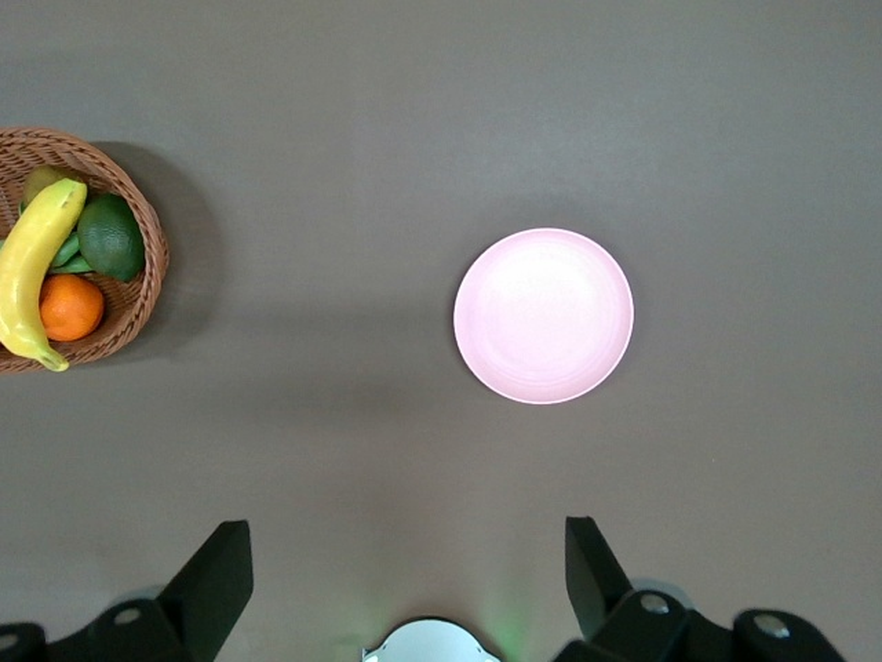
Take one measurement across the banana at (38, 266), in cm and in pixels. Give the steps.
Physical size ~ 17.1 cm
Edge pixels: (29, 358), (47, 186)
Size in pixels = sqrt((47 - 29)**2 + (358 - 186)**2) = 173 px
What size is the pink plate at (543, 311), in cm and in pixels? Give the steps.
Physical size ~ 19.8 cm
Edge pixels: (480, 379), (606, 253)
Size in pixels = sqrt((606 - 480)**2 + (379 - 253)**2) = 178 px
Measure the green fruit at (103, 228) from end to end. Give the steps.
Physical size ~ 8.5 cm
Edge pixels: (90, 201), (129, 279)
Size in pixels = sqrt((129 - 90)**2 + (279 - 201)**2) = 87 px
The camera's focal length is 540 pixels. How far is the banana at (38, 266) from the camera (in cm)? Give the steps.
Depth = focal length * physical size / size in pixels = 540 * 17.1 / 173 = 53.4 cm
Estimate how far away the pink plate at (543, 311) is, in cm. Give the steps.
Depth = focal length * physical size / size in pixels = 540 * 19.8 / 178 = 60.1 cm
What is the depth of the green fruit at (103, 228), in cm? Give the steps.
Depth = focal length * physical size / size in pixels = 540 * 8.5 / 87 = 52.8 cm
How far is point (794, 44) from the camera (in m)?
0.543
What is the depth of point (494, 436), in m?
0.644
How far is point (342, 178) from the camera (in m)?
0.587
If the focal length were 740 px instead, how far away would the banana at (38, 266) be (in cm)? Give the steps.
Depth = focal length * physical size / size in pixels = 740 * 17.1 / 173 = 73.1 cm
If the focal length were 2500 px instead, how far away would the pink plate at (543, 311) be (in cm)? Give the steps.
Depth = focal length * physical size / size in pixels = 2500 * 19.8 / 178 = 278.1 cm
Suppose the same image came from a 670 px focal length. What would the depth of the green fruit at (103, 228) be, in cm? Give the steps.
Depth = focal length * physical size / size in pixels = 670 * 8.5 / 87 = 65.5 cm
